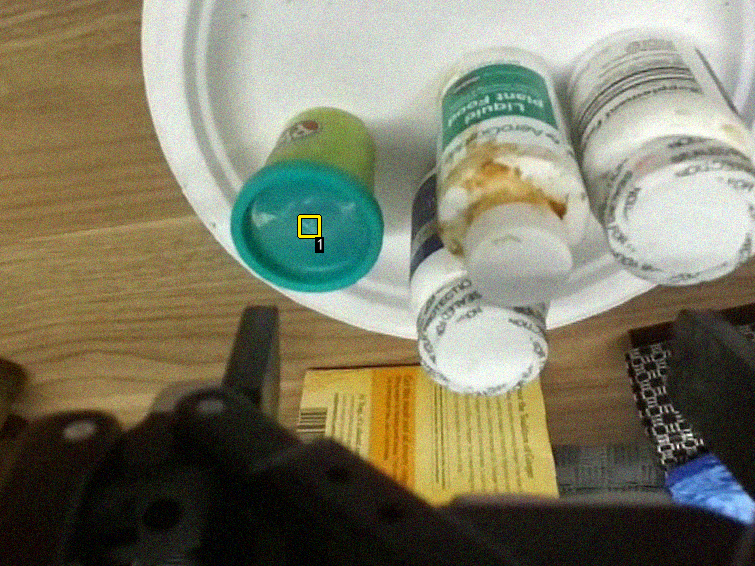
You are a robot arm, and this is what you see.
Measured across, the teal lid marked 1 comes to 0.050 metres.
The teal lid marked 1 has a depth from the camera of 0.244 metres.
